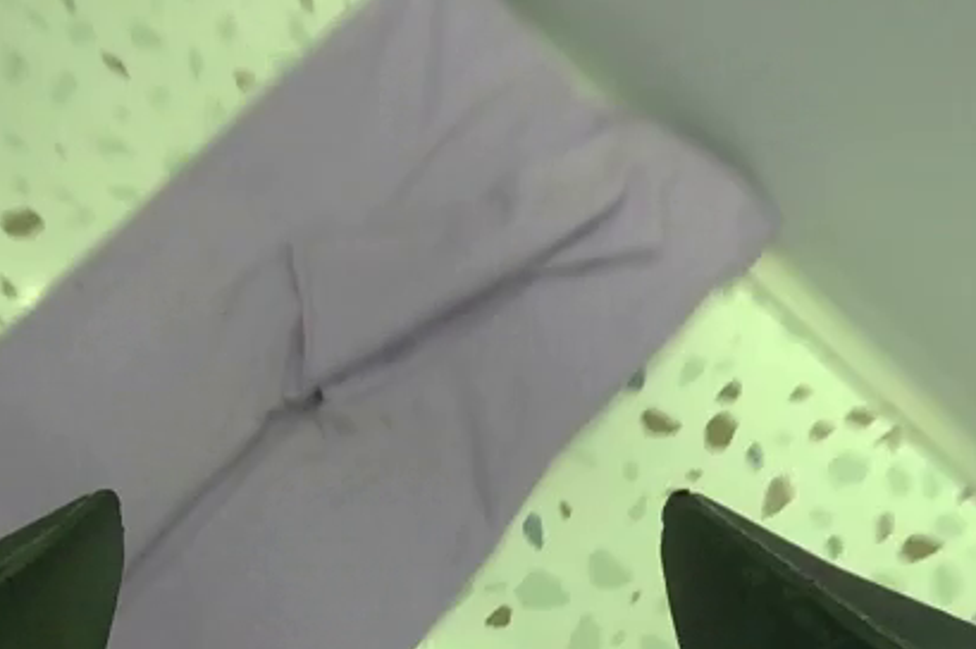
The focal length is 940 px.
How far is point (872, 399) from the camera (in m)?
0.466
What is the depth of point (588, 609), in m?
0.427
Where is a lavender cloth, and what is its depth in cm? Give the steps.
Location: (328, 361)
Edges: (45, 301), (428, 627)
Size in pixels = sqrt((428 - 45)^2 + (627 - 301)^2) = 503 px
Real size: about 23.2 cm
Depth = focal length * real size / size in pixels = 940 * 23.2 / 503 = 43.4 cm
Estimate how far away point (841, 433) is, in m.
0.460
